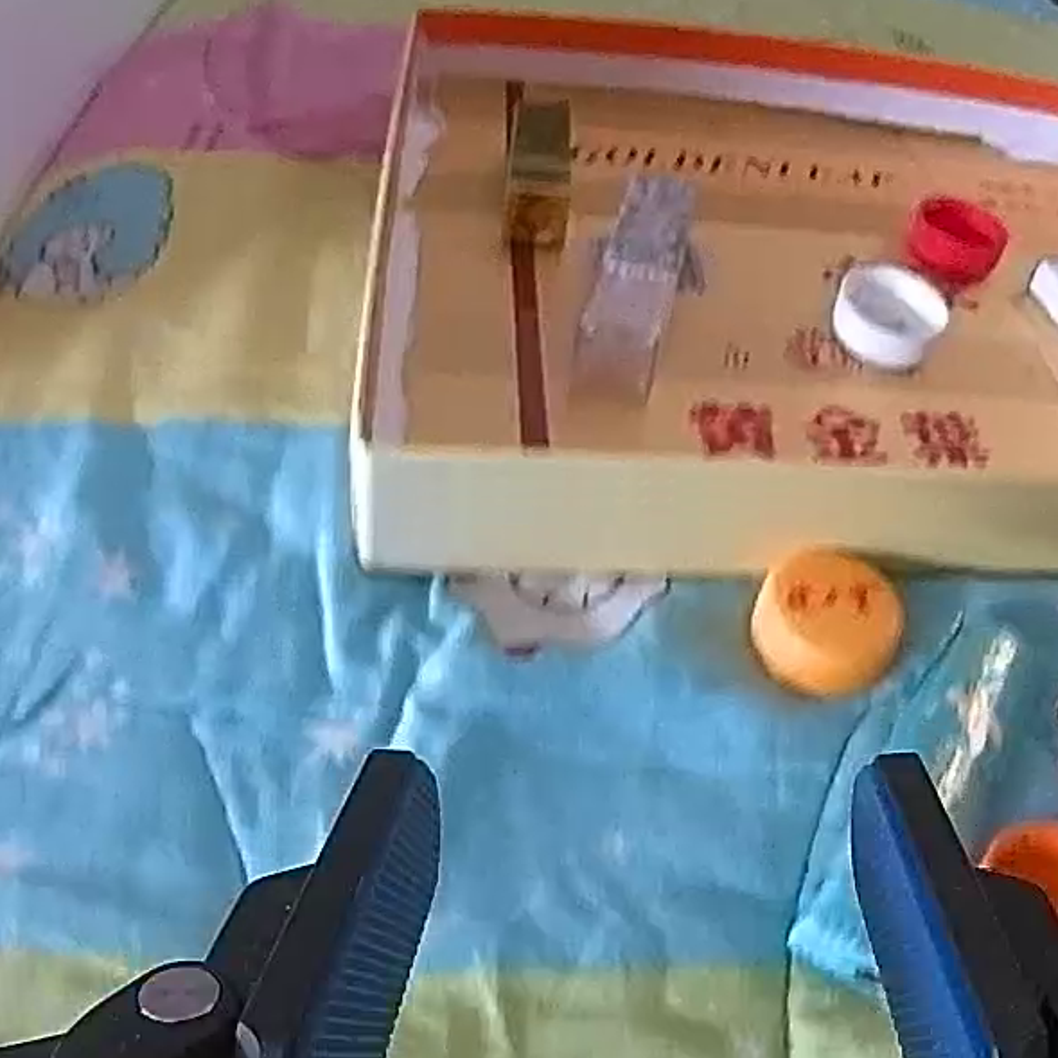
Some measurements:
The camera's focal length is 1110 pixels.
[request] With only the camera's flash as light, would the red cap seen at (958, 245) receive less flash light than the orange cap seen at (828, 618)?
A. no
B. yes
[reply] B. yes
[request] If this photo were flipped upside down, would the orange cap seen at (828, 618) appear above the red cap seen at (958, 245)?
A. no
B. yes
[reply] B. yes
